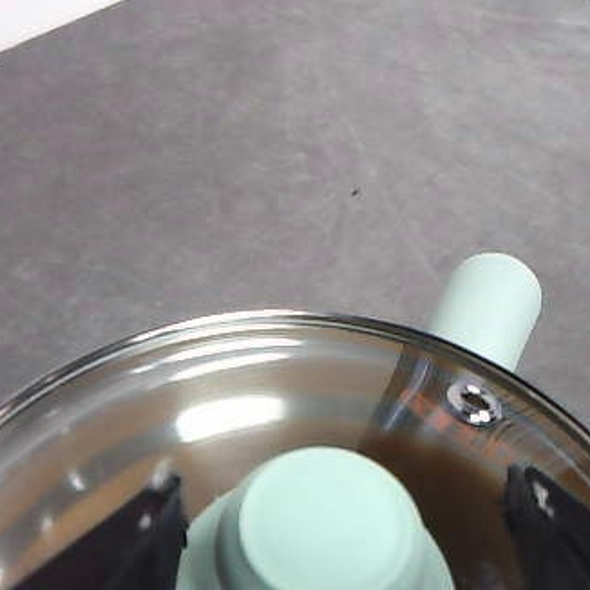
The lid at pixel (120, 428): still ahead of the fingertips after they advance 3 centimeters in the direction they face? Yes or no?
yes
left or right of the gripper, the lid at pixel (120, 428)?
left
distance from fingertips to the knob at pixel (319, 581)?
0.5 inches
